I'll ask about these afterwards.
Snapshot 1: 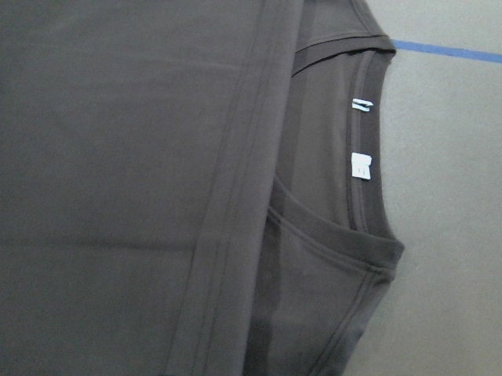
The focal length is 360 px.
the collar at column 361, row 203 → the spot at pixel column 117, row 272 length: 0.16 m.
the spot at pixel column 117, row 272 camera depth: 0.21 m.
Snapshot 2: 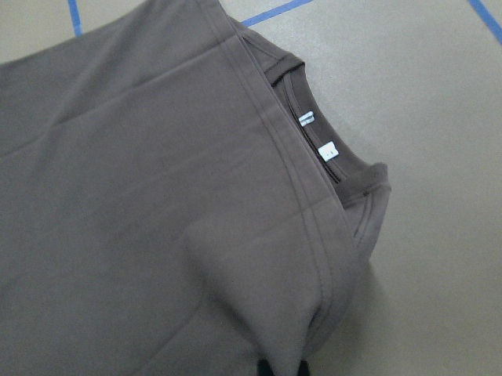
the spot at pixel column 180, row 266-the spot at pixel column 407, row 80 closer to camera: The spot at pixel column 180, row 266.
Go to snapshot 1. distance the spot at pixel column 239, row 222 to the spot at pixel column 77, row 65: 0.19 m.
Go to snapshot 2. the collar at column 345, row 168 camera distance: 0.31 m.
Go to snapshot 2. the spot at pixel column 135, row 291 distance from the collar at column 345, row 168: 0.20 m.
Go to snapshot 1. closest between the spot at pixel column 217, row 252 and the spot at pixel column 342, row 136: The spot at pixel column 217, row 252.
